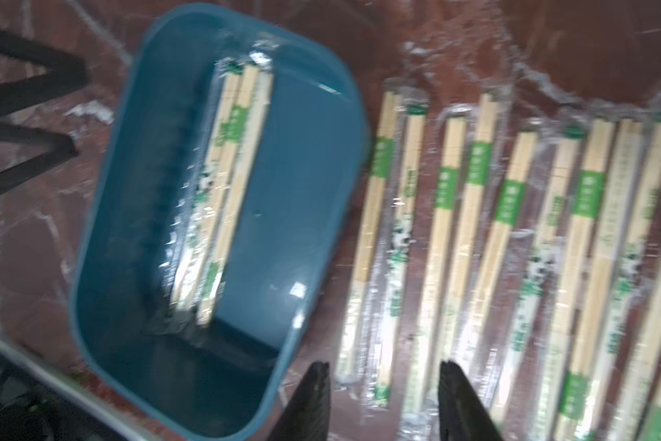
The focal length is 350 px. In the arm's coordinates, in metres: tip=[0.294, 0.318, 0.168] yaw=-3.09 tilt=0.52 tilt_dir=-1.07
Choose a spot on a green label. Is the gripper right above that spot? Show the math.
Green label: at (509, 205)
Going straight down, the gripper lands at: (437, 254)
Gap right in the image: about 0.047 m
Gap up in the image: about 0.033 m
Image right, in the arm's axes = (cos(yaw), sin(yaw)) = (cos(-3.09), sin(-3.09)) = (-0.999, -0.052)
Image up, in the arm's axes = (-sin(yaw), cos(yaw)) = (0.052, -0.999)
Move = gap right * image right + gap up * image up = 0.047 * (-0.999, -0.052) + 0.033 * (0.052, -0.999) = (-0.045, -0.035) m
New position = tip + move = (0.294, 0.318) + (-0.045, -0.035) = (0.249, 0.283) m
Distance to move = sqrt((-0.045)^2 + (-0.035)^2) = 0.057 m
Lined up (within 0.02 m)? 0.057 >= 0.02, so no
